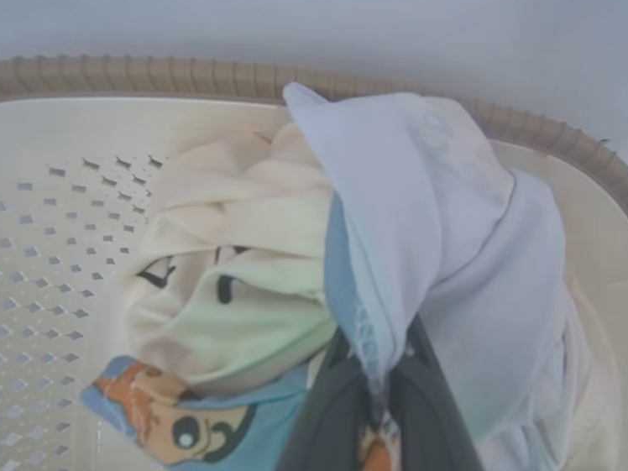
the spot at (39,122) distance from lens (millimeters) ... 166
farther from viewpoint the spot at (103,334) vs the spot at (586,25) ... spot at (103,334)
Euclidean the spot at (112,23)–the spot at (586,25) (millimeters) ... 160
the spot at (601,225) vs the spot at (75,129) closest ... spot at (601,225)
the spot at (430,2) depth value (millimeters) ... 123
